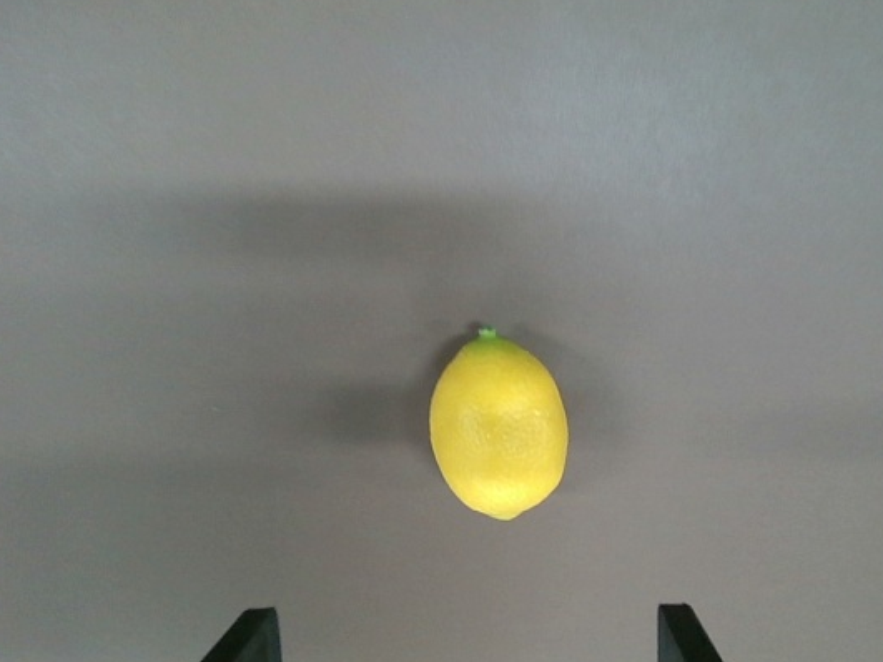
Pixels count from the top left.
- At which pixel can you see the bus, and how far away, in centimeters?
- The camera can't see the bus from here.
